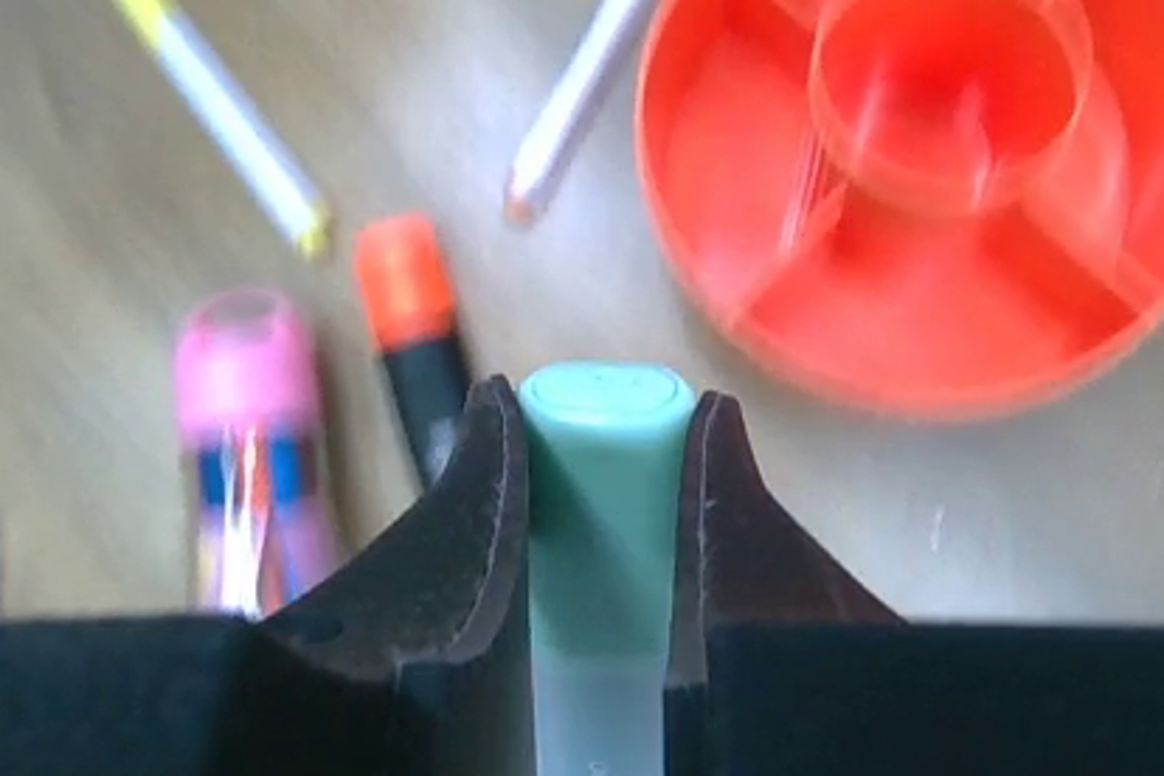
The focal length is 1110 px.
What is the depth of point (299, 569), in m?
0.323
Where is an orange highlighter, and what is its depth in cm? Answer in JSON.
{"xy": [400, 268], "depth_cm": 35.6}
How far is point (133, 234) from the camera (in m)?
0.377
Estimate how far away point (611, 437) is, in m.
0.121
